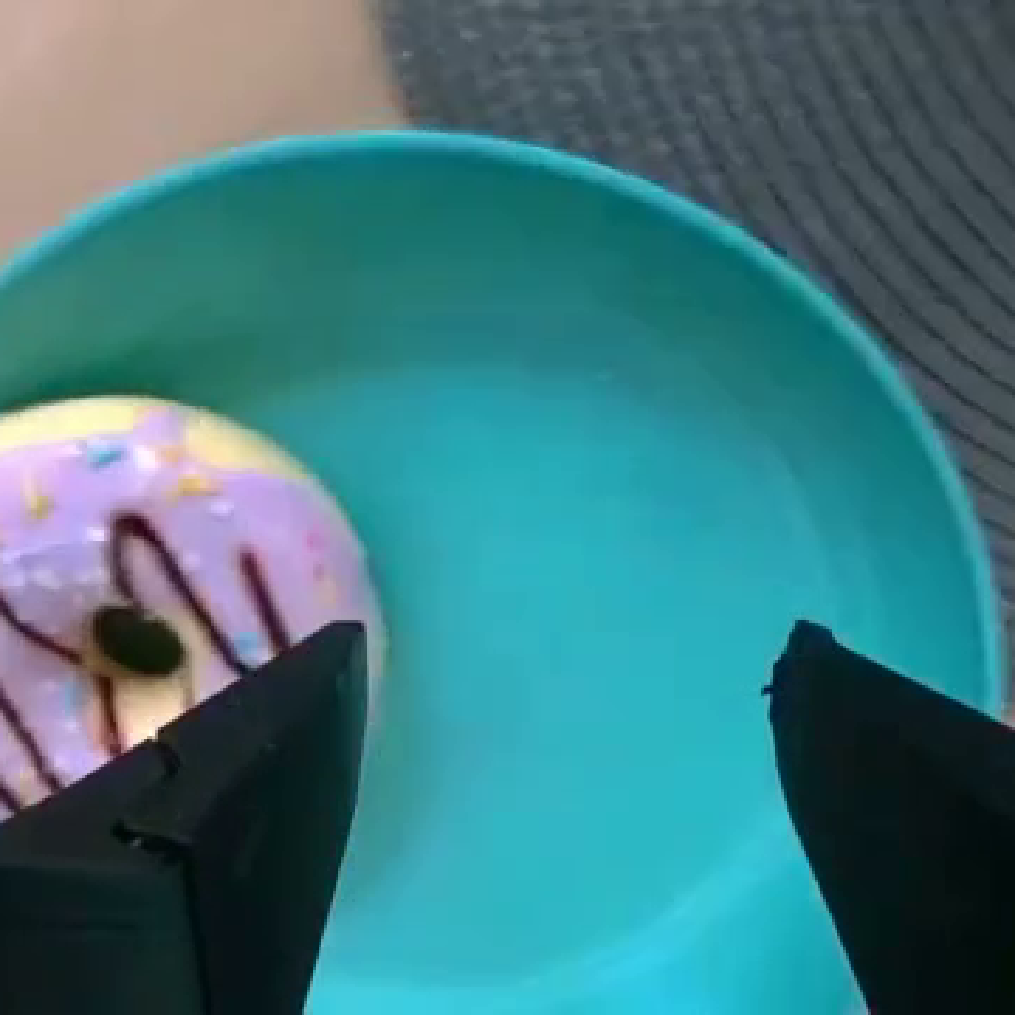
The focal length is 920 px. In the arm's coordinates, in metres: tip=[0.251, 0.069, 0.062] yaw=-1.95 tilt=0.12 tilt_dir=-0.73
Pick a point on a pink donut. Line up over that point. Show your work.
Pink donut: pixel (100, 613)
Where the gripper would land: (544, 543)
Offset right in the image ≈ -0.068 m
Offset up in the image ≈ 0.000 m
Image right, in the arm's axes = (cos(yaw), sin(yaw)) = (cos(-1.95), sin(-1.95)) = (-0.370, -0.929)
Image up, in the arm's axes = (-sin(yaw), cos(yaw)) = (0.929, -0.370)
Move = offset right × image right + offset up × image up = -0.068 × (-0.370, -0.929) + 0.000 × (0.929, -0.370) = (0.025, 0.063) m
New position = tip + move = (0.251, 0.069) + (0.025, 0.063) = (0.276, 0.132) m
Length of the move = √(0.025² + 0.063²) = 0.068 m
Lined up already (within 0.02 m)? 0.068 ≥ 0.02, so no
